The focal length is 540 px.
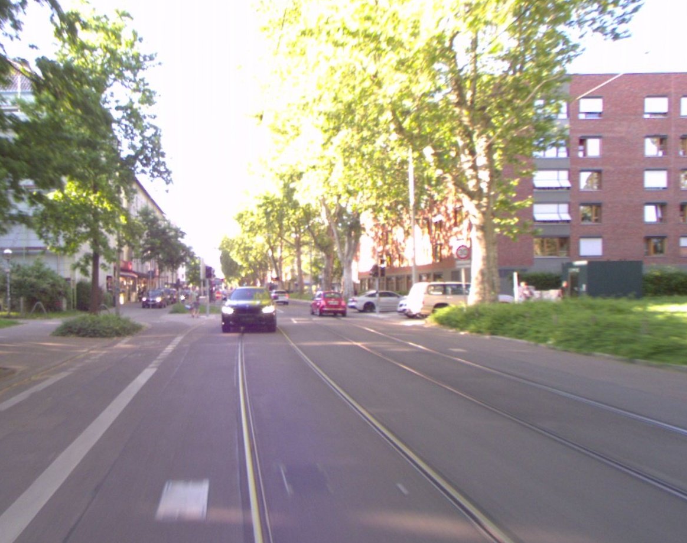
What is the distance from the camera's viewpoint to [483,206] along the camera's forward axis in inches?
948

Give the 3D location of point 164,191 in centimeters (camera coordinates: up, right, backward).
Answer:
(322, -709, -2048)

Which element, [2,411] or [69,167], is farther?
[69,167]

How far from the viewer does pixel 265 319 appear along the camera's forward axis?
19755mm

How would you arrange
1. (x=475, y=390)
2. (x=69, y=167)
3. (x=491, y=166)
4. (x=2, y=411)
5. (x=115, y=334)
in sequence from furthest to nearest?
(x=491, y=166), (x=115, y=334), (x=69, y=167), (x=475, y=390), (x=2, y=411)

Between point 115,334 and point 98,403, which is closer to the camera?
point 98,403

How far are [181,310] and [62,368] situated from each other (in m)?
23.8

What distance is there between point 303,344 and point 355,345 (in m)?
1.49

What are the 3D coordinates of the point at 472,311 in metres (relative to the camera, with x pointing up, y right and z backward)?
(-1.53, 4.67, -22.08)

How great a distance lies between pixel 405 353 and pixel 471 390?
4850mm

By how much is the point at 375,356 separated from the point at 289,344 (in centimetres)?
346

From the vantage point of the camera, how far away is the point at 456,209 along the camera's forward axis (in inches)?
2193

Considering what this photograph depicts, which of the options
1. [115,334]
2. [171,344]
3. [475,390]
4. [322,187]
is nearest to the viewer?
[475,390]

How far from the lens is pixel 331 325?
77.2ft

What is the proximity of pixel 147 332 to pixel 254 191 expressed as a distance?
182ft

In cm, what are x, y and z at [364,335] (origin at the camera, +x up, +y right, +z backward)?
(-219, 60, -1883)

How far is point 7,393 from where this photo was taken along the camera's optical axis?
845 cm

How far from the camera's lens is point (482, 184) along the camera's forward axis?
79.5 feet

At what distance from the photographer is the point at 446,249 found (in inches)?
2277

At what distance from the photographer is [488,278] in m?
24.3

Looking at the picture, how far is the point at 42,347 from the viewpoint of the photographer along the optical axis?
1472 centimetres

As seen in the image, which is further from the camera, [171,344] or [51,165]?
[171,344]

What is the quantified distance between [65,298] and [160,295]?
1543cm
